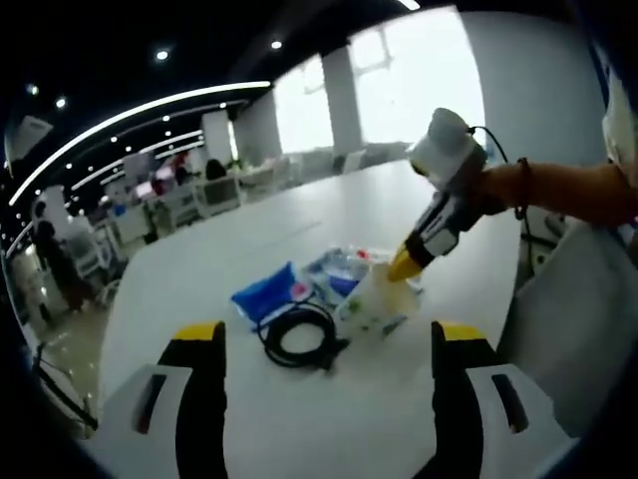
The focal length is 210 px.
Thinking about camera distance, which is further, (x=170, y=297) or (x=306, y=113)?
(x=306, y=113)

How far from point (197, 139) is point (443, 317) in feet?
21.901

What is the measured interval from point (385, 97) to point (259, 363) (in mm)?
2902

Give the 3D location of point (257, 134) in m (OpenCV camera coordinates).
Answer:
(-1.831, -2.621, 4.914)

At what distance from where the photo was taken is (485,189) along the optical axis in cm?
16.8

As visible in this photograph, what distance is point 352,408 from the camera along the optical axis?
0.169 m

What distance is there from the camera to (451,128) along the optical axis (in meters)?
0.152

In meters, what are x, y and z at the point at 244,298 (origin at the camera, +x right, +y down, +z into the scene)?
(-0.135, 0.105, 0.316)

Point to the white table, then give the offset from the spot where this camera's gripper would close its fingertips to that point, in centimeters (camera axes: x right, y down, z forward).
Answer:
(299,215), offset (-10.2, -12.2, 66.2)

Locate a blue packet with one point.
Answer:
(263, 294)

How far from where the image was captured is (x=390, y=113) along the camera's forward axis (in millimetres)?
2301

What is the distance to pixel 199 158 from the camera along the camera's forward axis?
16.046 feet

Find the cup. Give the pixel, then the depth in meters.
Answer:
(374,301), 0.202 meters

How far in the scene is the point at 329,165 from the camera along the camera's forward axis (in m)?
2.623

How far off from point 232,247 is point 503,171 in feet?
2.151

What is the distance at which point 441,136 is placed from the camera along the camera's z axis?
16.1 cm

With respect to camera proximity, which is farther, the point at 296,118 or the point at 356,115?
the point at 296,118

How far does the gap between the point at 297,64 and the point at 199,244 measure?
13.188 ft

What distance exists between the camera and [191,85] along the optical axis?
2.668 metres

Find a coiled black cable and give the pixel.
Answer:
(299, 335)

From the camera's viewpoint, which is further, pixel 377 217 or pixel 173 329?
pixel 377 217
